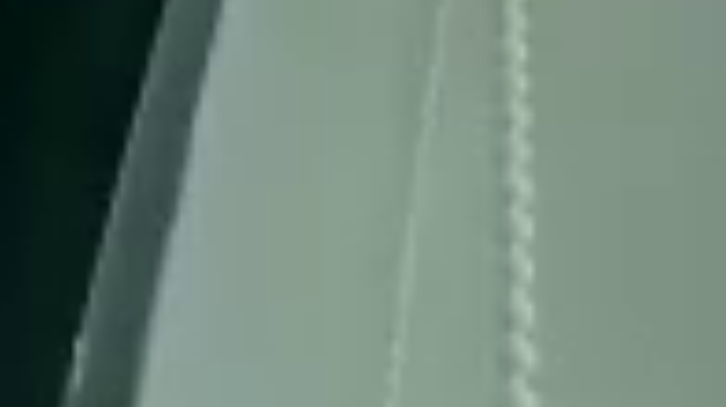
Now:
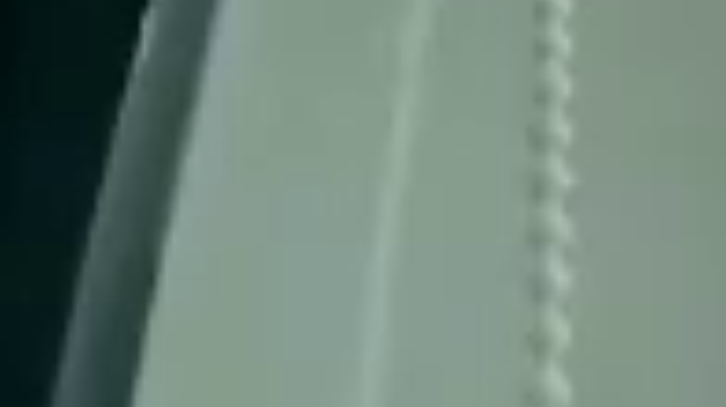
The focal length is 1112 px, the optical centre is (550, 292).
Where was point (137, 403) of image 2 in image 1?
out of view
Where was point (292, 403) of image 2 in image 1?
out of view
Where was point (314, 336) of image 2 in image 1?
out of view
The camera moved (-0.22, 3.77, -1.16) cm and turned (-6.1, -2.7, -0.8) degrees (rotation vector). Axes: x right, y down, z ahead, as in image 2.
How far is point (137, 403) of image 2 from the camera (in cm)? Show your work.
In image 1: out of view, so can't triangulate
Estimated depth ≈ 22.4 cm
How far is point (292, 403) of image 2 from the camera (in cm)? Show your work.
In image 1: out of view, so can't triangulate
Estimated depth ≈ 22.6 cm
